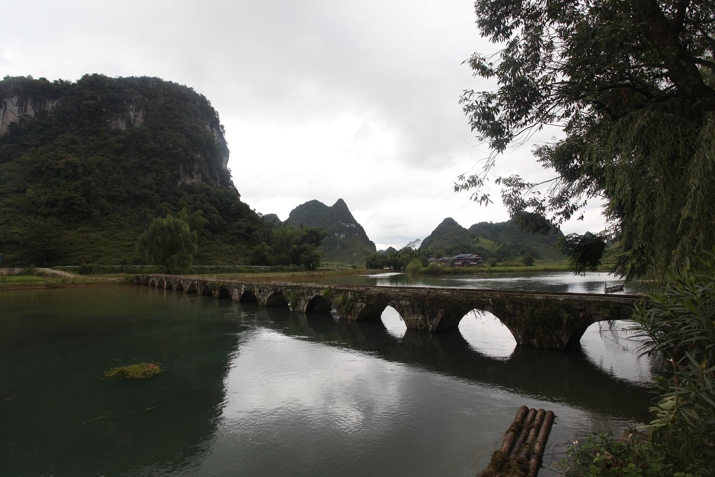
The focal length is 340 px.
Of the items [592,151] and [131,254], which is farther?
[131,254]

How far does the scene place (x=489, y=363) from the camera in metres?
13.4

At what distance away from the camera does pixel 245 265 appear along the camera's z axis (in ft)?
246

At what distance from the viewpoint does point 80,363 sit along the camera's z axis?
1355 centimetres

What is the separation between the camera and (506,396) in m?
10.1

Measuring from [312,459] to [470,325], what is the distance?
1621 cm

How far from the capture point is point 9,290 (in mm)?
40219

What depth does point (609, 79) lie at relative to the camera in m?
8.30

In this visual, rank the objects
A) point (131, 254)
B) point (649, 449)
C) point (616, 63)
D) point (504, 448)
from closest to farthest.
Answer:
point (649, 449) < point (504, 448) < point (616, 63) < point (131, 254)

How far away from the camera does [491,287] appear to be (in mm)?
37781

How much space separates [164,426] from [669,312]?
10.5 metres

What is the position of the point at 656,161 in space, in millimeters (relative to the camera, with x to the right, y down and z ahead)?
(5771, -1476, 6641)

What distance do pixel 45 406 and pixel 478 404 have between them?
40.1 ft

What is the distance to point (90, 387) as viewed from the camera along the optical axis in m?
11.1

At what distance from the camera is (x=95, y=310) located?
26.9 m

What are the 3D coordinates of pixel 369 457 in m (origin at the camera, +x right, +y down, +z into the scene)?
(0.24, 4.58, 7.19)

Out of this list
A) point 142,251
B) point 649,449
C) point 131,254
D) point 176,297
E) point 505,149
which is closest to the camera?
point 649,449

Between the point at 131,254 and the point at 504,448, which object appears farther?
the point at 131,254

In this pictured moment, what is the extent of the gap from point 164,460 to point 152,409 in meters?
2.80

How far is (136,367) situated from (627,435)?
14.5 m

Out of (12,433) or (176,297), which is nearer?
(12,433)

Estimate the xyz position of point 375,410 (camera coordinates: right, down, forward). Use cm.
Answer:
(49, 470, 941)

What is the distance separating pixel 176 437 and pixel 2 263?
7284cm
